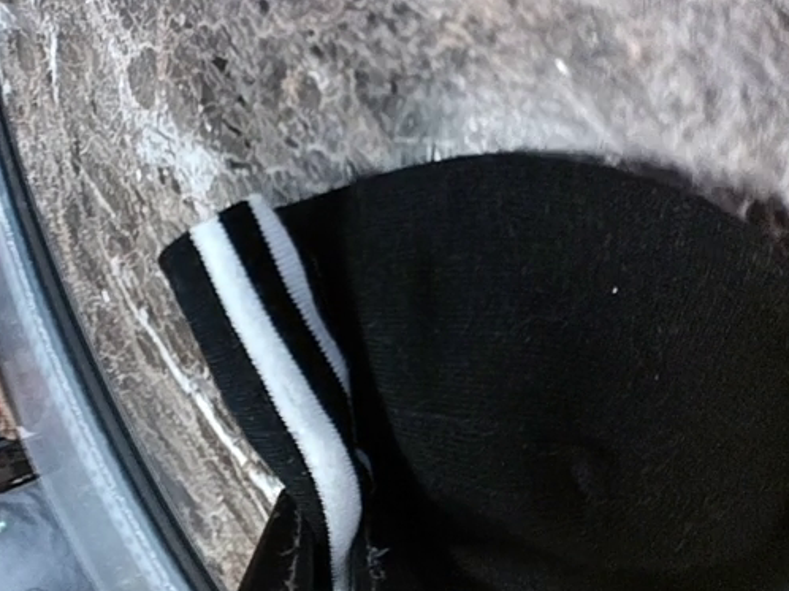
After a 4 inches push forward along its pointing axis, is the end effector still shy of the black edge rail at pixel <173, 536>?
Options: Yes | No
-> No
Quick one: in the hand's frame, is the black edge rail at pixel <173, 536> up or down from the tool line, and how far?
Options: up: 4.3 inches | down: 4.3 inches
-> down: 4.3 inches
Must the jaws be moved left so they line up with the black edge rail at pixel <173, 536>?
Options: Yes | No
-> Yes
